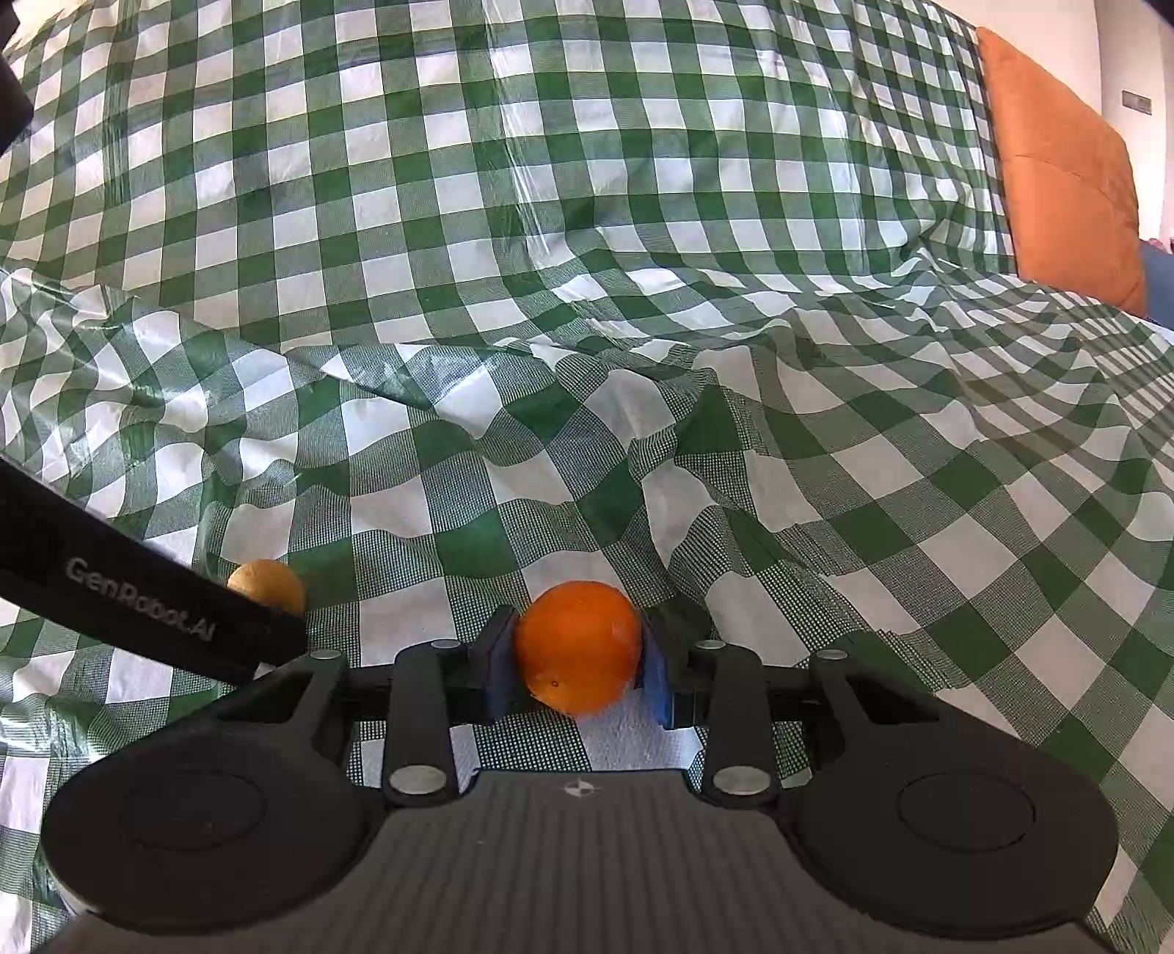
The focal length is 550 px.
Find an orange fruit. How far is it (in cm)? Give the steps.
Position in the image: (577, 641)
Opposite edges: (524, 680), (636, 613)
Size in pixels = √((636 - 524)² + (680 - 613)²) = 131 px
Physical size ≈ 3.0 cm
Depth = focal length · physical size / size in pixels = 550 · 3.0 / 131 = 12.6 cm
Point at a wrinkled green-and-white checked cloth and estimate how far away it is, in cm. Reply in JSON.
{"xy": [454, 310], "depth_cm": 32.9}
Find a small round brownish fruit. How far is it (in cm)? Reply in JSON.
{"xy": [266, 581], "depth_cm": 15.2}
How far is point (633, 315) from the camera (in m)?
0.319
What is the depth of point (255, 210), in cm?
30.0
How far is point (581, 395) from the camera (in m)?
0.218
